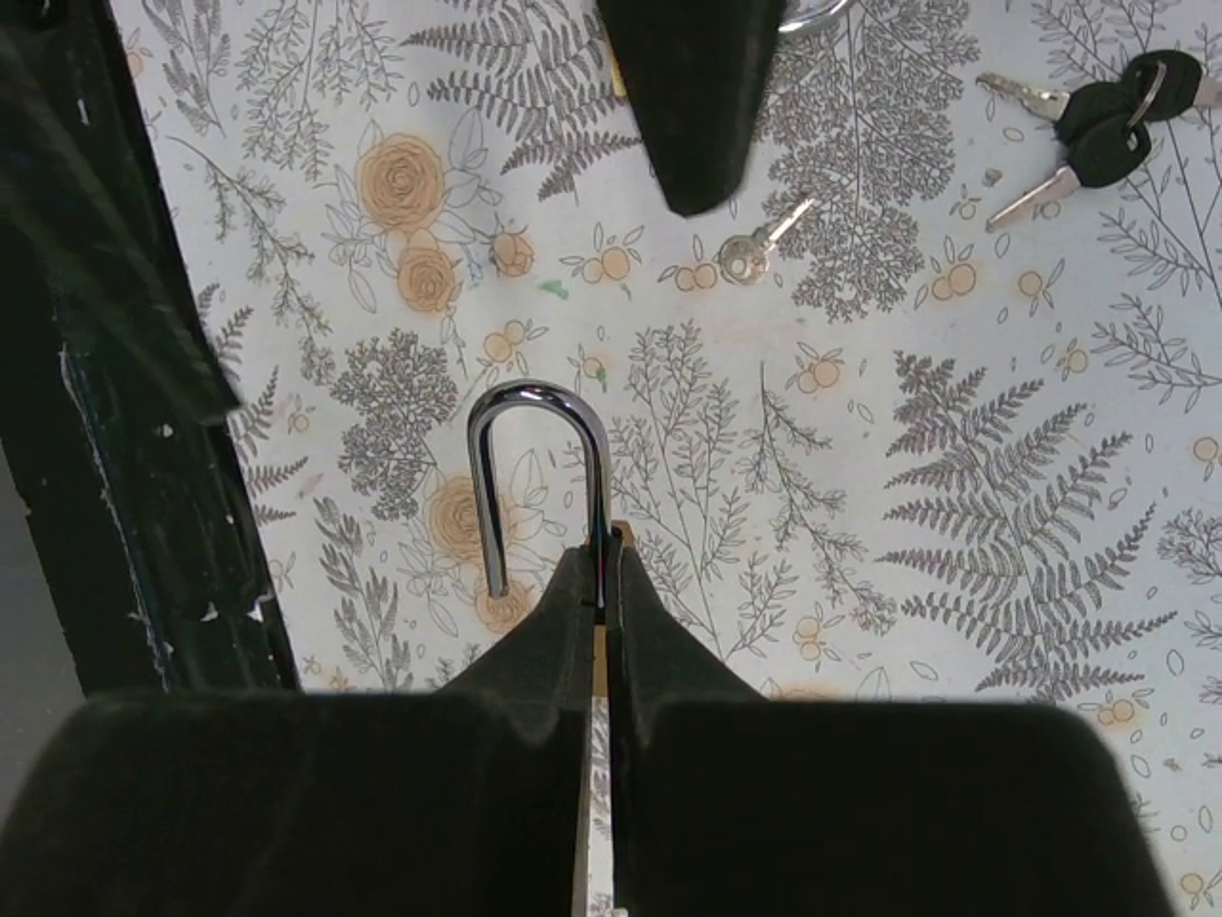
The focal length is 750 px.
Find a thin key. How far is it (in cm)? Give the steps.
Location: (1190, 86)
Endpoints: (1162, 50), (1179, 113)
Span in the image = sqrt((1179 - 1162)^2 + (113 - 50)^2) = 65 px
Real span ≈ 2.1 cm
Depth = focal length * real span / span in the image = 750 * 2.1 / 65 = 24.2 cm
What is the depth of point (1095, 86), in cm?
25.5
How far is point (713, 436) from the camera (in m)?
0.307
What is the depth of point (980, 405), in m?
0.285
